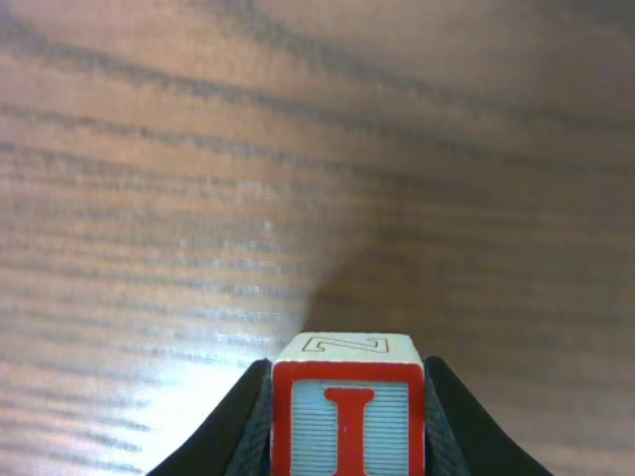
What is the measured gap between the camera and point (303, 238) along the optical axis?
11.3 centimetres

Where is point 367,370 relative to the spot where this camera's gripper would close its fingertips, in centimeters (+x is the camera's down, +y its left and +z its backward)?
(-1.0, -0.4, 1.5)

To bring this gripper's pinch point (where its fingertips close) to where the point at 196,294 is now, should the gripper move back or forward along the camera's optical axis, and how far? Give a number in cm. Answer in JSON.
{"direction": "forward", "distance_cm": 2.2}

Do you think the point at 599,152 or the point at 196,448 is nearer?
the point at 196,448

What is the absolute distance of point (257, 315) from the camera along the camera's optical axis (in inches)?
4.51

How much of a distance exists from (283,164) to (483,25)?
0.206 ft

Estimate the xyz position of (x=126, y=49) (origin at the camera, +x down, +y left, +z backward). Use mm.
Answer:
(-52, 52, -119)

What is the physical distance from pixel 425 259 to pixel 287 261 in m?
0.036

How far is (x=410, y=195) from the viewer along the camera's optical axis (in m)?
0.109

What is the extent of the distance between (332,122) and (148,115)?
50 millimetres

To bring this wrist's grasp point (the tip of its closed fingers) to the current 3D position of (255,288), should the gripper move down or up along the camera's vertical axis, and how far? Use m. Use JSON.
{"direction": "up", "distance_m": 0.021}

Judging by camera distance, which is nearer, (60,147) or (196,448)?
(196,448)

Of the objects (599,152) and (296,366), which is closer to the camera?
(296,366)

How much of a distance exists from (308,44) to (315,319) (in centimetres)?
7.2

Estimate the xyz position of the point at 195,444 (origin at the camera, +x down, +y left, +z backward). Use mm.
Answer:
(30, 18, -64)

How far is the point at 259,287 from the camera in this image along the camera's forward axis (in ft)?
0.376

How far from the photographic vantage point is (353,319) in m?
0.112

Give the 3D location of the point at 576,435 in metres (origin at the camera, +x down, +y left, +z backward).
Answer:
(0.050, -0.066, -0.105)

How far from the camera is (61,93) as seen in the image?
0.399 feet

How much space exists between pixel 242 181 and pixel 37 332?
0.071 m

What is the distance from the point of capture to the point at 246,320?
11.5 centimetres

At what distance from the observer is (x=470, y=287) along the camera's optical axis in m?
0.108

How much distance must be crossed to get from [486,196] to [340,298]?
0.149 ft

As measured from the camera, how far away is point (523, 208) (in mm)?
106

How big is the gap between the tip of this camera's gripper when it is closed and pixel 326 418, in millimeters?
15
